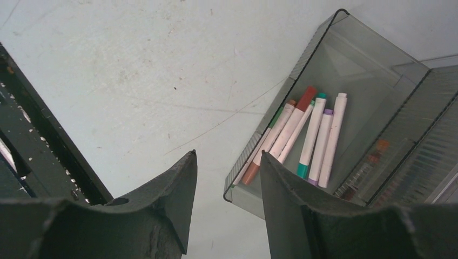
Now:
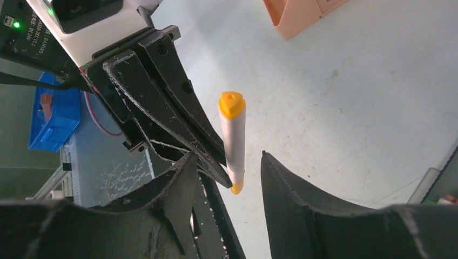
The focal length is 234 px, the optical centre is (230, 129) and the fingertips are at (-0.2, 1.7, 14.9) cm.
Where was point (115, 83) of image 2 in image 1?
out of view
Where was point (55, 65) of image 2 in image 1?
out of view
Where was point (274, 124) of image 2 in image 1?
[128, 21]
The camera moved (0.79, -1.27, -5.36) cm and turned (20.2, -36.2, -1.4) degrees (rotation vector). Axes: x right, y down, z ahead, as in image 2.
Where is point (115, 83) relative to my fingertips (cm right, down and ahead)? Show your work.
Match in image 1: out of view, so can't triangulate
Depth: about 15.4 cm
Right of the camera: about -7.7 cm
Down from the camera: about -3.1 cm
From the fingertips = (right, down, depth) - fingertips = (-7.7, -3.1, 15.4) - (-0.2, 1.7, 14.9) = (-7.5, -4.8, 0.5) cm
If I closed now, would that point be between the fingertips? no
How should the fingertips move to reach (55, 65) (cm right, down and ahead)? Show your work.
Match in image 1: out of view, so can't triangulate
Depth: about 19.1 cm
Right of the camera: about -14.5 cm
Down from the camera: about -5.4 cm
From the fingertips = (right, down, depth) - fingertips = (-14.5, -5.4, 19.1) - (-0.2, 1.7, 14.9) = (-14.3, -7.1, 4.2) cm
If I closed now, would that point be between the fingertips? no
